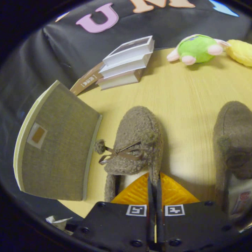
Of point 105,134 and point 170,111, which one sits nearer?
point 170,111

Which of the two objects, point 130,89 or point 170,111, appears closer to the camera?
point 170,111

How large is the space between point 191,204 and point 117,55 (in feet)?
1.406

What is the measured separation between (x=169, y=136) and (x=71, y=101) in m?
0.233

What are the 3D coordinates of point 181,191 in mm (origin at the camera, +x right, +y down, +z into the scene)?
(49, 73, 83)

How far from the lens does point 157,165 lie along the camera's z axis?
0.129 meters

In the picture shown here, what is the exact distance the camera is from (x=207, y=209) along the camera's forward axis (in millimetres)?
42

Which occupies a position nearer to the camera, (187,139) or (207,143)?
(207,143)

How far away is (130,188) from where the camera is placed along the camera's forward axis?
0.103m

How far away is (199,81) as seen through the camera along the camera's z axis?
228 millimetres

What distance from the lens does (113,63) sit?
1.128ft

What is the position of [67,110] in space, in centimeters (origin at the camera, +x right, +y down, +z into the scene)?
(-13.4, -4.0, 23.6)

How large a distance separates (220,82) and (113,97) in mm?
316

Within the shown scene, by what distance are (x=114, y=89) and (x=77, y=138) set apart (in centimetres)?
22.7

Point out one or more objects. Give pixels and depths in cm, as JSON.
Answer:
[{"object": "grey fabric storage box", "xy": [58, 147], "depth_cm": 20.7}]

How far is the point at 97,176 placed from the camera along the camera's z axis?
9.30 inches

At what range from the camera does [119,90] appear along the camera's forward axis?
361 millimetres

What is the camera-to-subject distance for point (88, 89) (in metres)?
0.497
